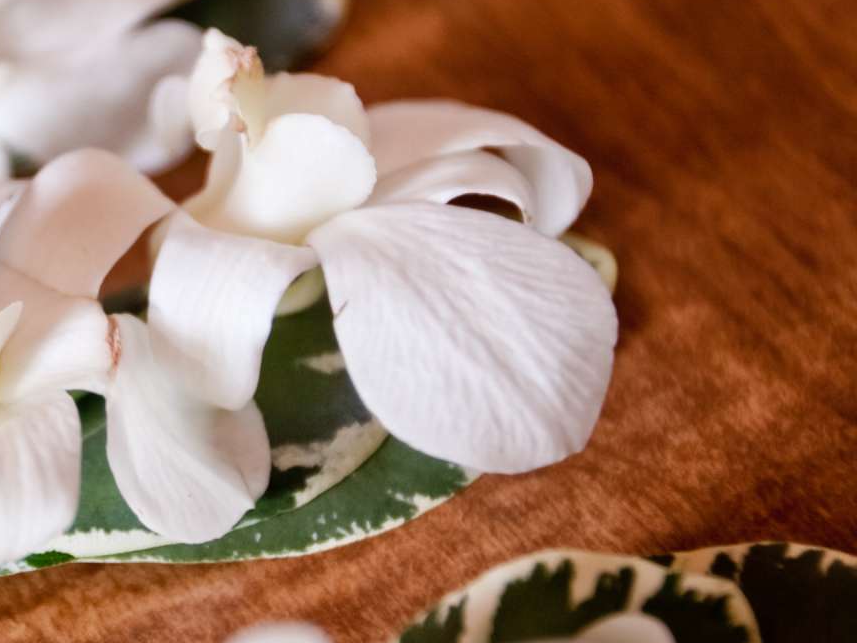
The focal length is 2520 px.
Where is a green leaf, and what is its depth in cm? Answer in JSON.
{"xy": [299, 488], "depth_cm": 25.6}
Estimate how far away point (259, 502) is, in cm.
25.6
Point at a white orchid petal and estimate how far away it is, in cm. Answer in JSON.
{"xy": [469, 332], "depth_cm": 24.4}
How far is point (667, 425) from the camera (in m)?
0.265
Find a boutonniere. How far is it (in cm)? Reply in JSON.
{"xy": [152, 387], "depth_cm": 25.0}
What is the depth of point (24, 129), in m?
0.291
